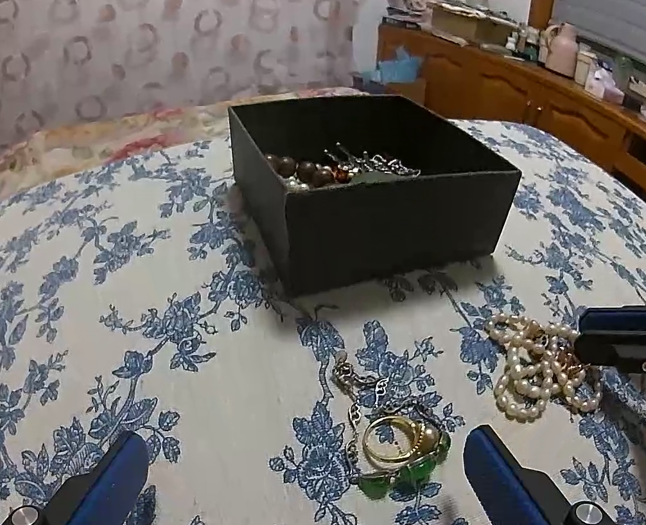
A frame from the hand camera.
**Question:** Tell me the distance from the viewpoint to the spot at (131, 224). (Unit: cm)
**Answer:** about 23.0 cm

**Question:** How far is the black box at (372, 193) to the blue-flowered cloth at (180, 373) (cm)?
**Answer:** about 10.8 cm

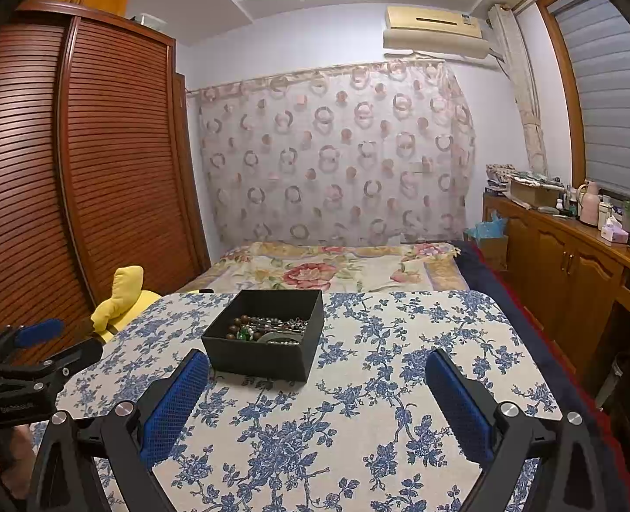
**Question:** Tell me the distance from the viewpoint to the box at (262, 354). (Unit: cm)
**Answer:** about 28.1 cm

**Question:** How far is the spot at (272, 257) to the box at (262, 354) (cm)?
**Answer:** about 122.5 cm

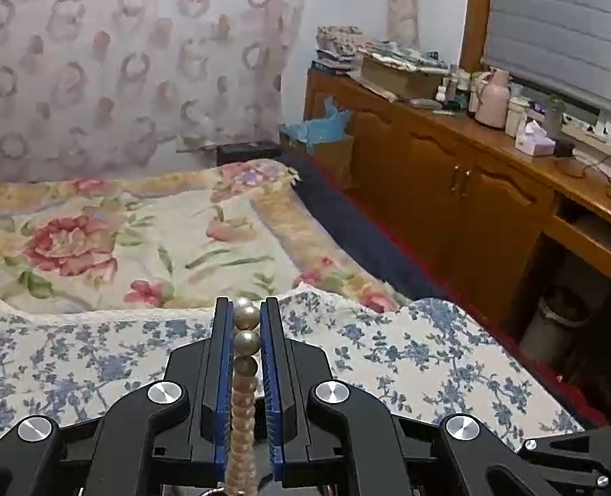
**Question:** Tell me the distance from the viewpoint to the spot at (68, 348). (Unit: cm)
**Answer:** about 64.2 cm

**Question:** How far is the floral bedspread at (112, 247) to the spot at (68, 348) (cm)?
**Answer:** about 42.4 cm

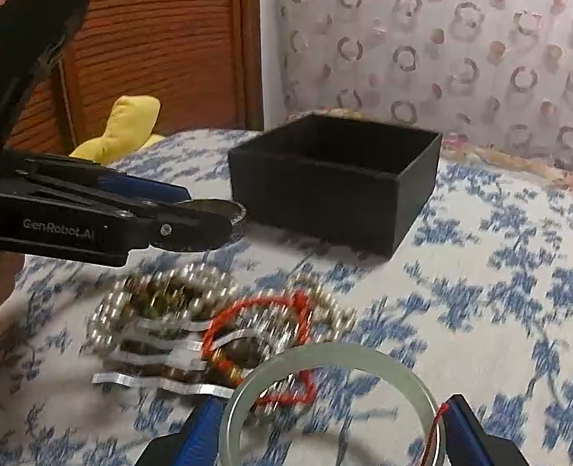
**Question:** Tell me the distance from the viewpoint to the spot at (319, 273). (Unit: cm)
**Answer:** about 23.6 cm

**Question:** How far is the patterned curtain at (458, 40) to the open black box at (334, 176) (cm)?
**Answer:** about 198.8 cm

